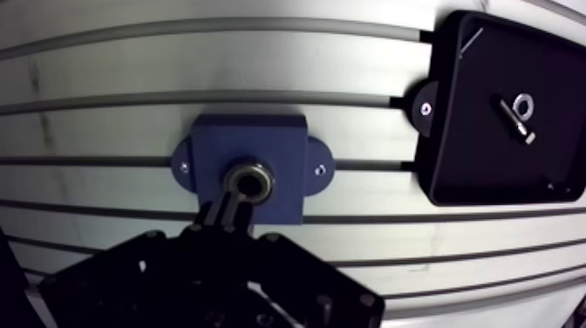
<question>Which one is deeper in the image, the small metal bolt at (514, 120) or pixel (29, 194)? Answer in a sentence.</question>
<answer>Ranking pixel (29, 194) and the small metal bolt at (514, 120) by depth, the farther comes out as pixel (29, 194).</answer>
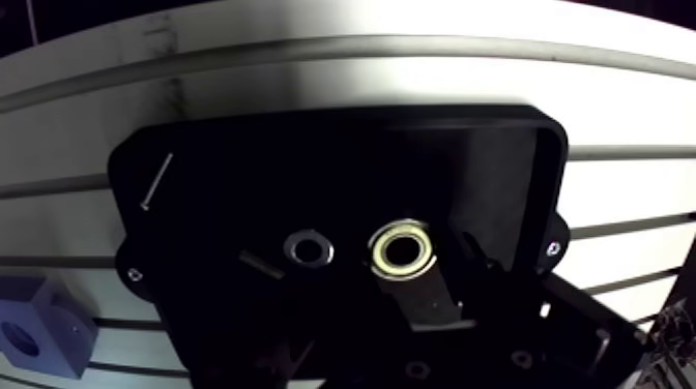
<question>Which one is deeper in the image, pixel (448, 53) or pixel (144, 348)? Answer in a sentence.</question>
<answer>Ranking pixel (144, 348) and pixel (448, 53) by depth, the farther comes out as pixel (144, 348).</answer>
